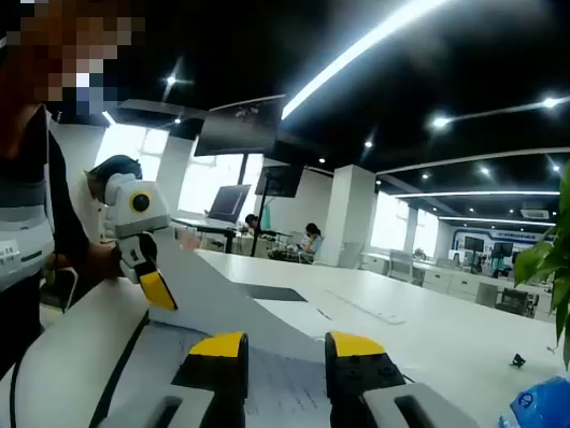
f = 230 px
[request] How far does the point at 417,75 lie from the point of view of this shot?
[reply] Maybe 200.1 centimetres.
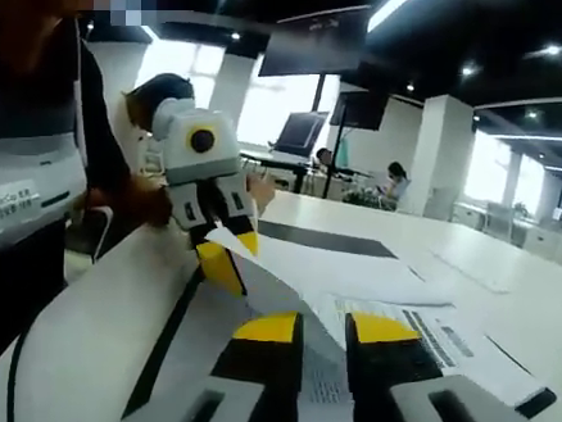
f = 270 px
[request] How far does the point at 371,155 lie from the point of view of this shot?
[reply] Maybe 480.4 centimetres.
